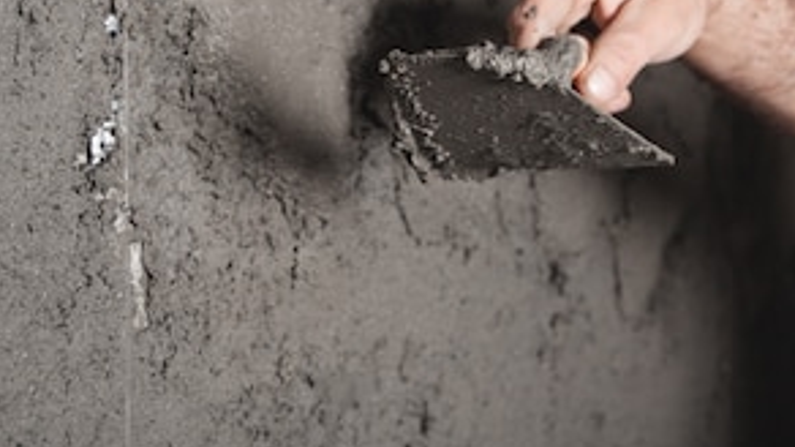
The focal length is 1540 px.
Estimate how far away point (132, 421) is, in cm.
74.5
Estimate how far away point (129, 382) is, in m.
0.743
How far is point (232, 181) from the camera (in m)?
0.781
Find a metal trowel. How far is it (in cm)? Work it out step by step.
Location: (505, 113)
Endpoints: (390, 94), (671, 156)
Apparent span = sqrt((671 - 390)^2 + (156 - 94)^2) = 288 px
True span: about 13.5 cm
Distance from the camera = focal length * true span / apparent span = 1540 * 13.5 / 288 = 72.2 cm
